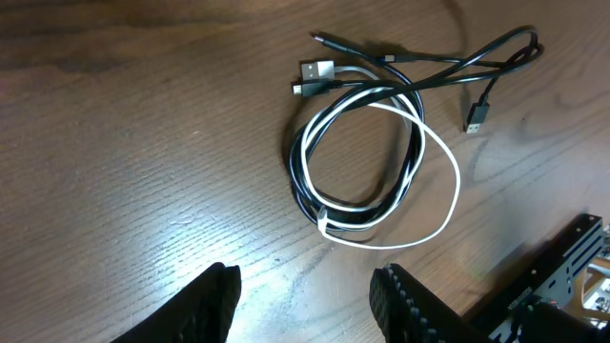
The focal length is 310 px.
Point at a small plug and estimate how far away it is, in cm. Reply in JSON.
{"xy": [479, 109], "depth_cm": 29.2}
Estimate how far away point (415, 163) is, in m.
0.262
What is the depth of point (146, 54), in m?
0.184
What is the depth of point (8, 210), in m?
0.168
